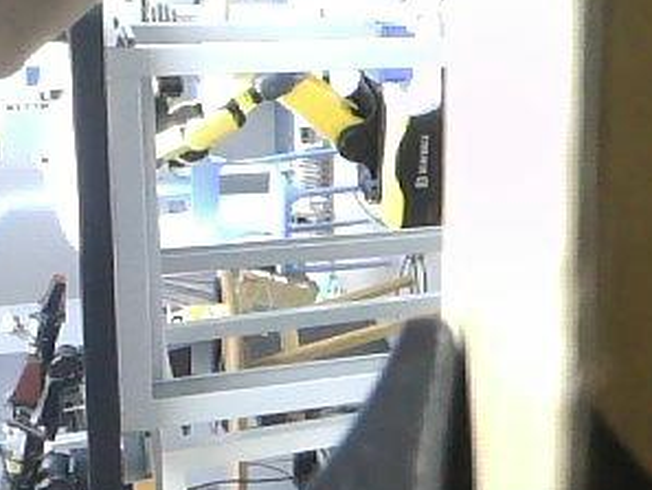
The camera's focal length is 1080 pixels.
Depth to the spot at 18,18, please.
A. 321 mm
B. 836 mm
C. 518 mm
B
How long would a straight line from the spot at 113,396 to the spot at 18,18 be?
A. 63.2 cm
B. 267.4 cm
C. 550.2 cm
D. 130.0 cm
D
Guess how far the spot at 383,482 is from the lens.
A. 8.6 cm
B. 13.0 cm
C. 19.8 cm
A
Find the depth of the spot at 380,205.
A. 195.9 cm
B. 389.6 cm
B
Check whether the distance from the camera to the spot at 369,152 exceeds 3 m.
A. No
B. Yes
B
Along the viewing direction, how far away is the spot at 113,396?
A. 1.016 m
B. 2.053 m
B
